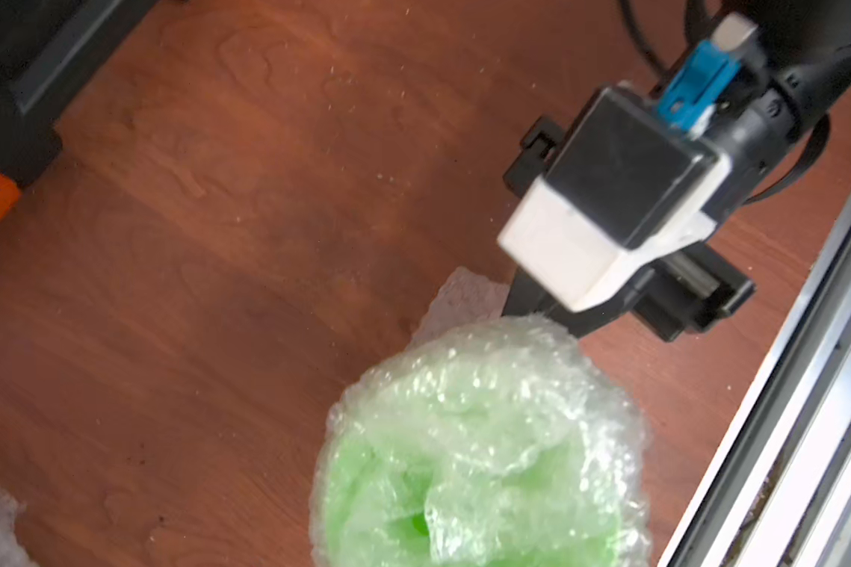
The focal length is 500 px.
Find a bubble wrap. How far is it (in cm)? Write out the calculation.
Location: (480, 462)
Endpoints: (312, 514), (645, 508)
Apparent size = sqrt((645 - 312)^2 + (514 - 508)^2) = 333 px
Real size ≈ 9.4 cm
Depth = focal length * real size / apparent size = 500 * 9.4 / 333 = 14.1 cm
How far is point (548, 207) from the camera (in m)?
0.13
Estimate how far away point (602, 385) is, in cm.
14.3
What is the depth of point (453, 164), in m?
0.33
